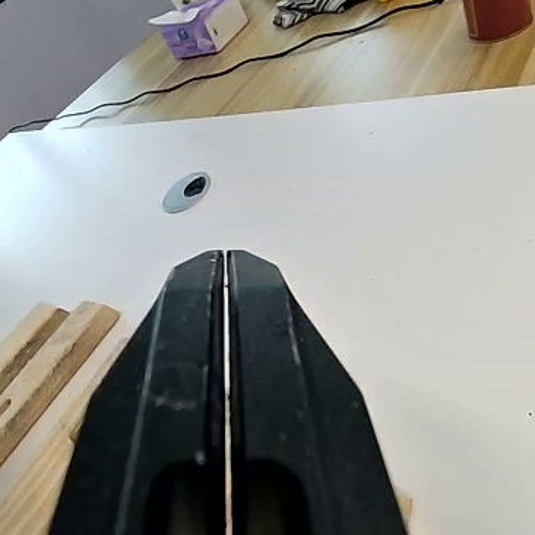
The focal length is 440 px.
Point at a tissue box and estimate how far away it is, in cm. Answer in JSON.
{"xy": [195, 31], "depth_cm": 74.8}
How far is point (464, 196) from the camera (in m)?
0.289
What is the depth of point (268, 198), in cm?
39.4
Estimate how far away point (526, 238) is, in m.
0.249
